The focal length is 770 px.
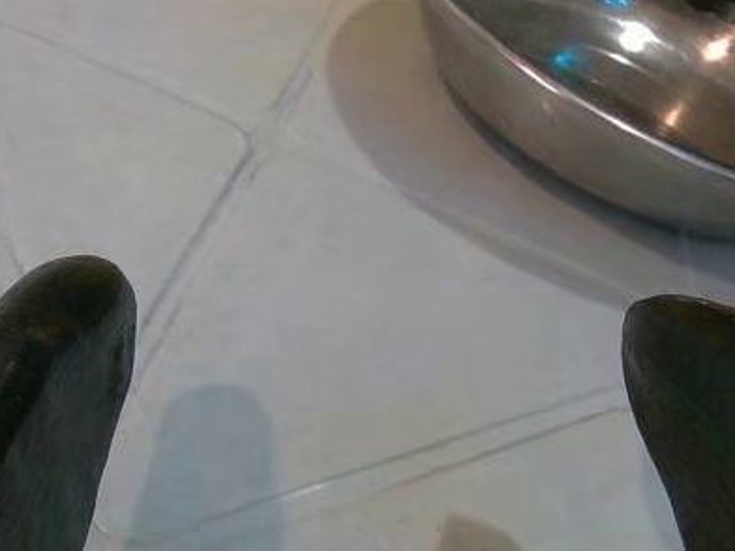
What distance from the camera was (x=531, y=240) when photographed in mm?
193

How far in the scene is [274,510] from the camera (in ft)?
0.421

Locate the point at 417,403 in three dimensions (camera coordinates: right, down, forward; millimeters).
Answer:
(10, 25, 151)

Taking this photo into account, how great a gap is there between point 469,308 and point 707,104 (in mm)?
143

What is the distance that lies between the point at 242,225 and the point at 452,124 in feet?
0.251

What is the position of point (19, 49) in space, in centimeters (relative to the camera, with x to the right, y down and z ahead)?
(-9.4, -6.1, 20.1)

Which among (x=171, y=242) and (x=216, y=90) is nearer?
(x=171, y=242)

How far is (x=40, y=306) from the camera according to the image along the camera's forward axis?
0.262 feet

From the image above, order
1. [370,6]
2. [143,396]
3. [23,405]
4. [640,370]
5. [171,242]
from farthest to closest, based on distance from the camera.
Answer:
[370,6]
[171,242]
[143,396]
[640,370]
[23,405]

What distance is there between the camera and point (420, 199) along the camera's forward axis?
19.5 centimetres

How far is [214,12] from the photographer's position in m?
0.238

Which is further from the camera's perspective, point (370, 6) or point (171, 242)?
point (370, 6)

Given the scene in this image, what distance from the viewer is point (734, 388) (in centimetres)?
8.0

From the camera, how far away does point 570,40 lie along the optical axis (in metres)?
0.269

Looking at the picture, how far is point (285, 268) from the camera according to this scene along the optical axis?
0.168 meters

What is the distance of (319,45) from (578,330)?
0.120m

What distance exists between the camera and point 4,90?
188 millimetres

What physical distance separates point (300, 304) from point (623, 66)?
0.169m

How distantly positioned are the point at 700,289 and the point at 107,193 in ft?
0.477

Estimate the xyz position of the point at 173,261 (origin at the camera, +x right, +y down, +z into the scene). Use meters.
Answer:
(-0.041, -0.003, 0.161)

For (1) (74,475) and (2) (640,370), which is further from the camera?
(2) (640,370)

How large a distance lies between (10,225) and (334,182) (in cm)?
7.7

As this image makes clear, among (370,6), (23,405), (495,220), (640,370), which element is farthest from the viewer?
(370,6)
